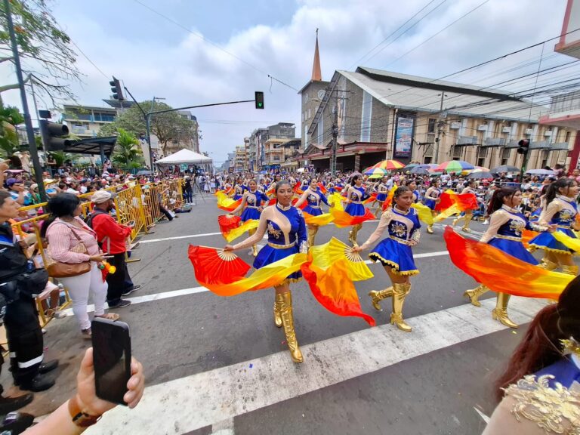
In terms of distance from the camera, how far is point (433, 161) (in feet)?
97.2

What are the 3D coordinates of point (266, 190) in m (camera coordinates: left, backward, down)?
(1.10, -11.49, -1.24)

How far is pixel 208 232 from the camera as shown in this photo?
9.09 meters

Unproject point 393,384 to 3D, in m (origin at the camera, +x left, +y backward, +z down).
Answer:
(-1.07, -2.57, 1.73)

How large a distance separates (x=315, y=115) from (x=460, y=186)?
35.2 metres

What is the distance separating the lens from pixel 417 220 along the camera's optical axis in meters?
3.49

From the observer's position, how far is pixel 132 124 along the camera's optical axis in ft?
110

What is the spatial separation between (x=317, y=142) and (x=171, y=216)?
3761 cm

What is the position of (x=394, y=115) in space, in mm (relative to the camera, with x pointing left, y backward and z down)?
(-11339, -26859, -11012)

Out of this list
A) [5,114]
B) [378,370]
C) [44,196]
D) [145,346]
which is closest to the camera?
[378,370]

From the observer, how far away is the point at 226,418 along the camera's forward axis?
225 cm

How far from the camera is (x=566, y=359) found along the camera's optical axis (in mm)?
924

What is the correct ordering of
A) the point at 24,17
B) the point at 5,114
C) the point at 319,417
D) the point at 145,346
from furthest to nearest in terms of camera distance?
the point at 5,114 → the point at 24,17 → the point at 145,346 → the point at 319,417

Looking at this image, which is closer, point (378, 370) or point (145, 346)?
point (378, 370)

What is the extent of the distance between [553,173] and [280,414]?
23.9 m

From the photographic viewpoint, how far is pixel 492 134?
32188 mm

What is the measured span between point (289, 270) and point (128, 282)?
3.54 metres

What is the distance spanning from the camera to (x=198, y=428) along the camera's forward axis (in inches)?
84.7

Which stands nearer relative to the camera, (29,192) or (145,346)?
(145,346)

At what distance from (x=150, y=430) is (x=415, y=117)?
3229 cm

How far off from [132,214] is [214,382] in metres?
7.35

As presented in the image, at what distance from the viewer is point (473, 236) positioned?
8383 mm

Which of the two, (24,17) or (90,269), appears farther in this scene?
(24,17)
